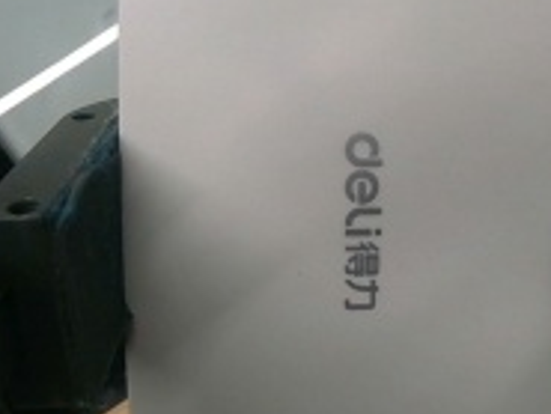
Q: For this image, determine the depth of the spot at pixel (543,230). (Unit: millimeters) Digits only.
A: 95
Q: For the log: distance between the spot at pixel (546,195) and the spot at pixel (534,105) (millimeters)? Digits only.
A: 13
Q: Please report the distance between the lens and the spot at pixel (546,195). (Unit: millimeters) Digits only.
A: 95
Q: Camera distance of the spot at pixel (305,218) (millimeters)? Digits only.
A: 95
Q: Checking: how far is the spot at pixel (212,302) from my camera right now (millimeters)? Digits only.
A: 98
Q: Tell me the distance between the camera and the spot at pixel (510,245). (Unit: millimeters) Digits only.
A: 95
